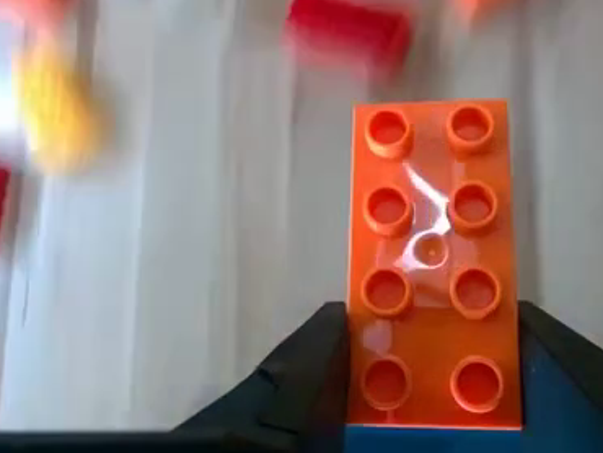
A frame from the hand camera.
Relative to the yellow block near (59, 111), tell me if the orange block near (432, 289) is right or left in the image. right
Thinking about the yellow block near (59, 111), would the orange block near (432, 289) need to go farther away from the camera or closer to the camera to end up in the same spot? farther
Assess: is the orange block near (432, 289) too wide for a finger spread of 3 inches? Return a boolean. false
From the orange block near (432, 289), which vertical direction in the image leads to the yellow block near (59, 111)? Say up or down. up
